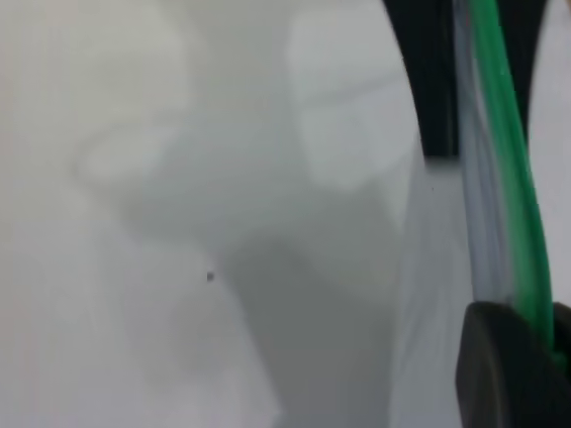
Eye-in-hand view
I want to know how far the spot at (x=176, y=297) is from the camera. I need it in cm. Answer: It's about 32.3 centimeters away.
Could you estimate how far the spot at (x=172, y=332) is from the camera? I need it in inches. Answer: That's 12.4 inches.
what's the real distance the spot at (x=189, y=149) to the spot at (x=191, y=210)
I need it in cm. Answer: My estimate is 3.9 centimeters.
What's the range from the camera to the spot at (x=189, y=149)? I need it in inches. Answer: 14.1 inches from the camera.
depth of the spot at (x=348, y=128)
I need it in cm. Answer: Somewhere near 38.3 centimeters.
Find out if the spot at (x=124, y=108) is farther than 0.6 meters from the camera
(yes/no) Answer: No
